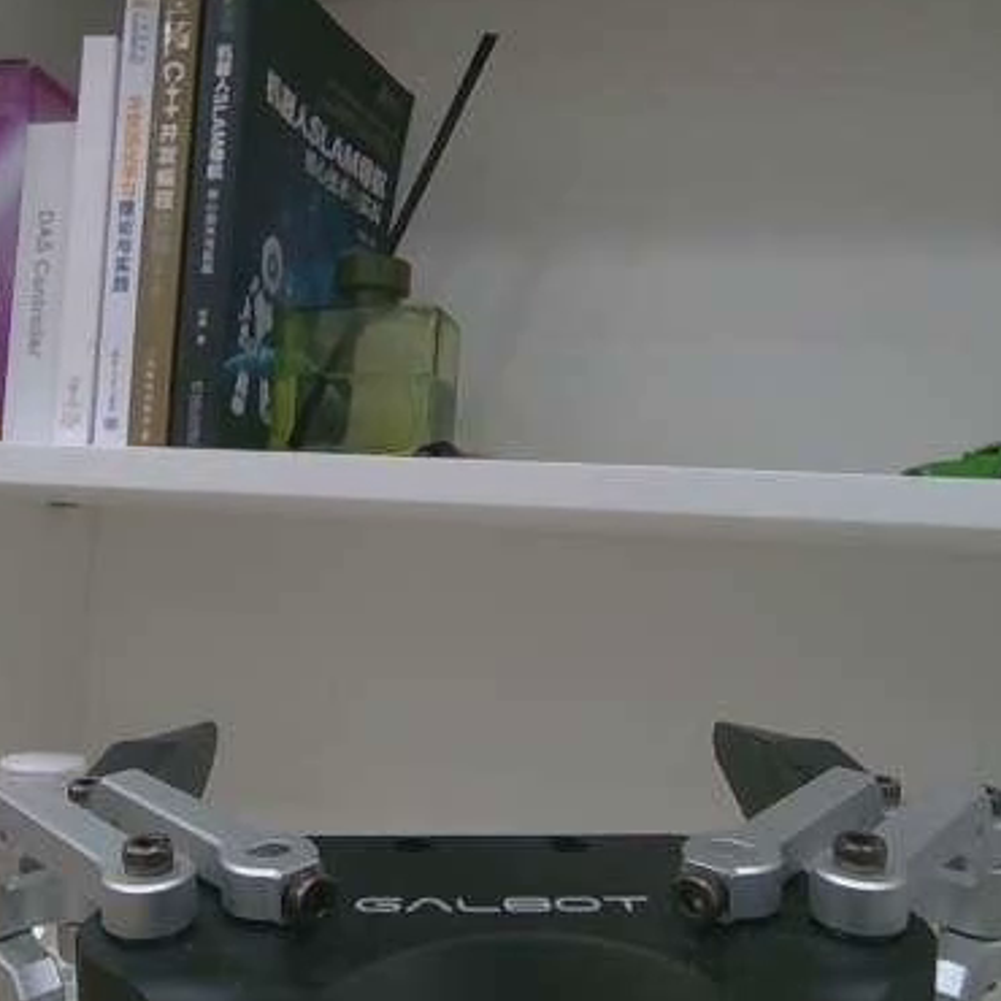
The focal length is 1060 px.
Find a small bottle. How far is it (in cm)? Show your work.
Position in the image: (369, 361)
Endpoints: (279, 346), (454, 356)
Apparent size = √((454 - 279)² + (356 - 346)²) = 175 px
True size ≈ 9.2 cm
Depth = focal length · true size / apparent size = 1060 · 9.2 / 175 = 55.7 cm
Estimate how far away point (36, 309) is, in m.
0.52
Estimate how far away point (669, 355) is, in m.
0.63
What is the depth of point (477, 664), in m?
0.64
